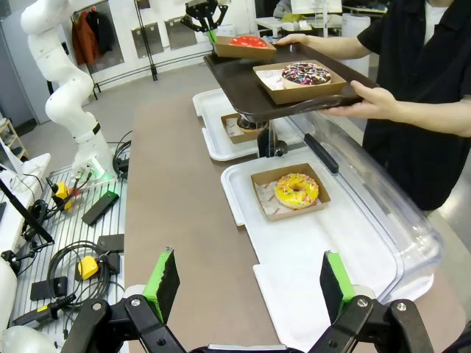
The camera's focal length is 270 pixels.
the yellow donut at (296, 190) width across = 9.4 centimetres
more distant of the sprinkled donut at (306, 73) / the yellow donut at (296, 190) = the yellow donut
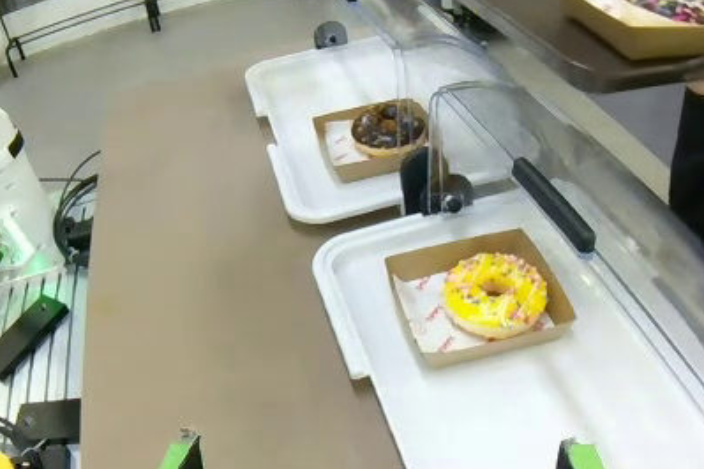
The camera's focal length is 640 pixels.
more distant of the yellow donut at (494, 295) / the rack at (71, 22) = the rack
